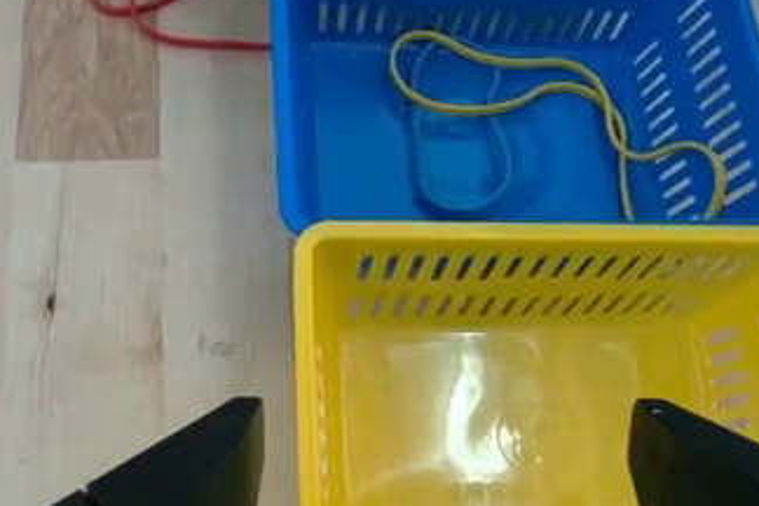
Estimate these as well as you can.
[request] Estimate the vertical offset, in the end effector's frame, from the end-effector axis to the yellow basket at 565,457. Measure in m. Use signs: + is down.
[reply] +0.077
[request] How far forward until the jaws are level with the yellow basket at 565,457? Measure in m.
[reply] 0.113
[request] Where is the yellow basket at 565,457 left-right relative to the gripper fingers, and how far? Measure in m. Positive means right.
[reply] +0.050
